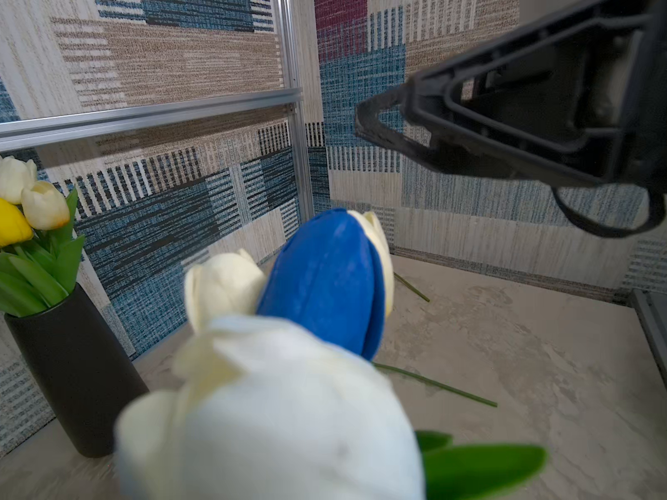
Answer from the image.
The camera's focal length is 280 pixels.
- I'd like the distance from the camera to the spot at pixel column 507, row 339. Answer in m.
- 0.496 metres
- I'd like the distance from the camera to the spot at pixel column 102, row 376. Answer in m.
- 0.325 metres
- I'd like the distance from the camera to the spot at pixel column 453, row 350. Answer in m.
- 0.482 metres
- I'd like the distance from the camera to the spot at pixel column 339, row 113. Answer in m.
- 0.716 metres
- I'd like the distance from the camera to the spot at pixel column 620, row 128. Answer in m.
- 0.118 metres
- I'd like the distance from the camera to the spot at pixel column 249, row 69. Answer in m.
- 0.620 metres
